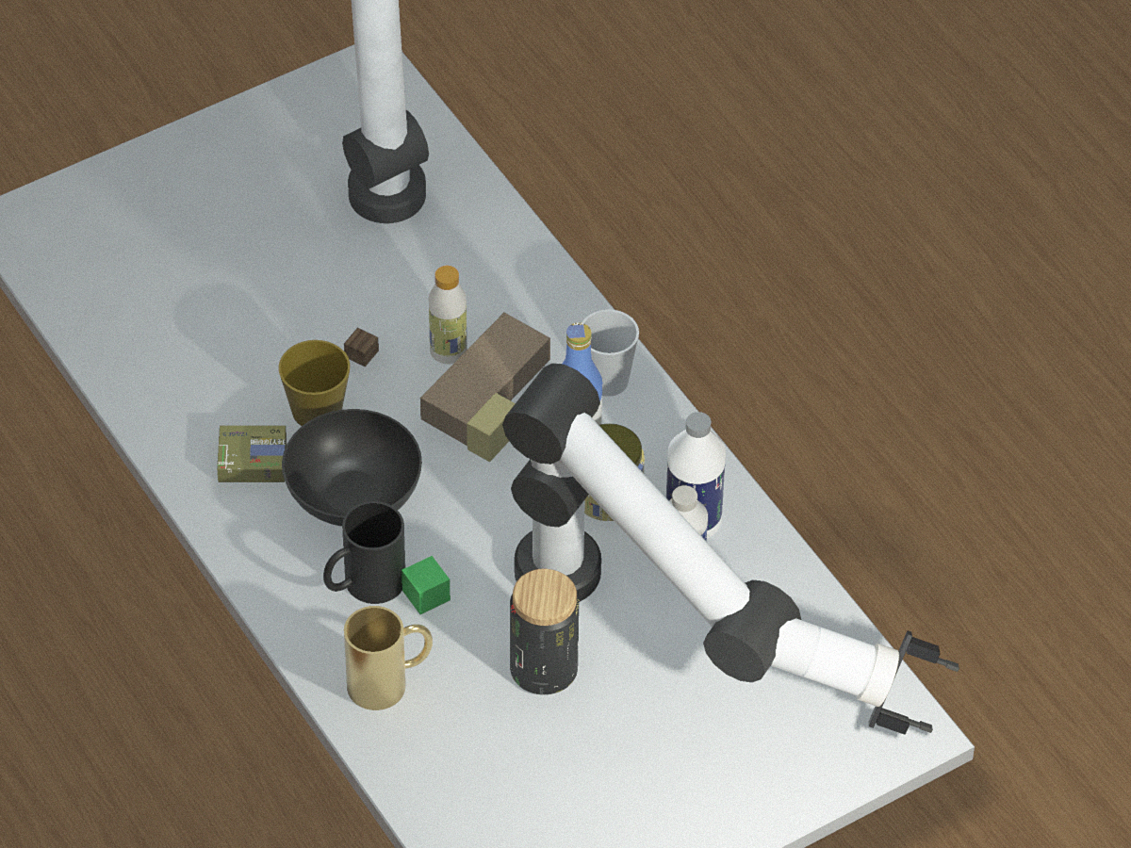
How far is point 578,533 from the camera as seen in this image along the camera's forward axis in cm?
501.5

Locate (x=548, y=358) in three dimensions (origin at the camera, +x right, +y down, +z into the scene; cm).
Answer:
(-2.2, -8.3, 531.5)

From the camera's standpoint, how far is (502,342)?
5.284 m

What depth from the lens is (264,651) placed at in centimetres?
503.4

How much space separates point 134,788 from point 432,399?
0.885m

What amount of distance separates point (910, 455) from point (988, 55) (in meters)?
0.841

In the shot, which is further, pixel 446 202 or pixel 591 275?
pixel 591 275

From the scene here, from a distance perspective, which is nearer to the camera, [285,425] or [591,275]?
[285,425]

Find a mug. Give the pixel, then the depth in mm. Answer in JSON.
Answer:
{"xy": [370, 553], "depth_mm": 4998}

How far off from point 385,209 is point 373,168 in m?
0.080

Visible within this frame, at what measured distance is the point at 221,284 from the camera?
212.63 inches

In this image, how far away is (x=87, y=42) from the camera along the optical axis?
669.4cm

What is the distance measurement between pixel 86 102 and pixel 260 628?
177.7 centimetres

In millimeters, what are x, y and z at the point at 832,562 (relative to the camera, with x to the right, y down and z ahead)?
(386, 201, 6043)

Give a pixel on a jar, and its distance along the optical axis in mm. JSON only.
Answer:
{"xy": [544, 631], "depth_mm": 4887}

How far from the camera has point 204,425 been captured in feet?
17.228

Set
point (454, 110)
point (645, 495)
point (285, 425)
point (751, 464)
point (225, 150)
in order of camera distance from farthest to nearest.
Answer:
point (454, 110) → point (751, 464) → point (225, 150) → point (285, 425) → point (645, 495)

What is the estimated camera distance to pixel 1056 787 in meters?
5.798

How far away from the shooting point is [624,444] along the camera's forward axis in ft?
16.773
